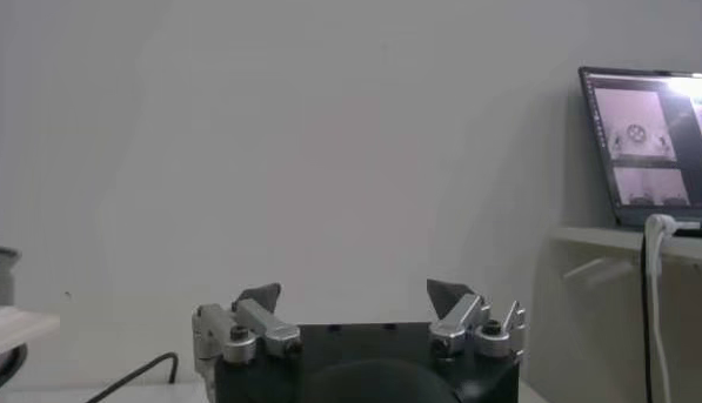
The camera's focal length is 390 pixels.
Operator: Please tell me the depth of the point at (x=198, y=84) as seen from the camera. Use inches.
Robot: Approximately 21.7 inches.
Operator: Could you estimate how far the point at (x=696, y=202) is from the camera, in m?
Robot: Around 0.592 meters.
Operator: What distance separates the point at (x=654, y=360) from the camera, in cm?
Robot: Approximately 41.9 centimeters.
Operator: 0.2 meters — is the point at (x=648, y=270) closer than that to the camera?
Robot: No
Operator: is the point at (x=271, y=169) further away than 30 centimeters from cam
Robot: Yes
